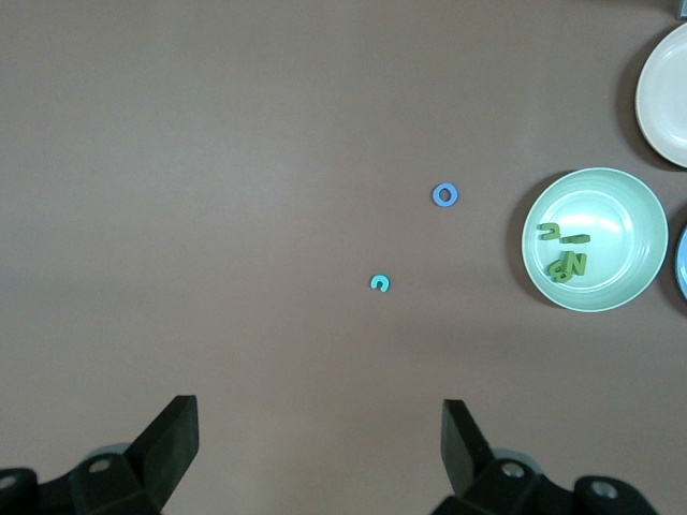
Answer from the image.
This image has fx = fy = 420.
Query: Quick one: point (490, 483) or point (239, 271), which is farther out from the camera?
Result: point (239, 271)
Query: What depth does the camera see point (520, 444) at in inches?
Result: 24.5
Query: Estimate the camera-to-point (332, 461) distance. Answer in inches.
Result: 24.9
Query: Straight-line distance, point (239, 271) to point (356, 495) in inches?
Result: 15.2
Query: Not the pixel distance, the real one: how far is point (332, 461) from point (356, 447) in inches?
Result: 1.7
